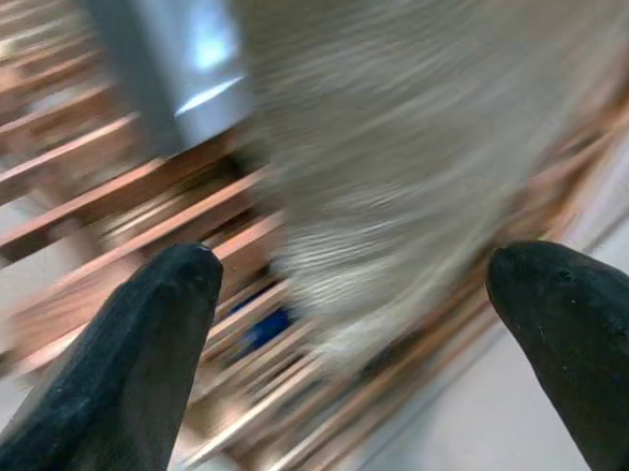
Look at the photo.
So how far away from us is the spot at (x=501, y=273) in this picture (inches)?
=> about 3.8 in
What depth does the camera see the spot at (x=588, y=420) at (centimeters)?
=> about 7.2 cm
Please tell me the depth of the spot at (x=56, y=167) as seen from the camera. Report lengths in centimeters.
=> about 23.2 cm
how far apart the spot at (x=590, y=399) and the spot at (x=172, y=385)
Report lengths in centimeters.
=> about 7.1 cm
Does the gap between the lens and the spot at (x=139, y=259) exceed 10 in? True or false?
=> false
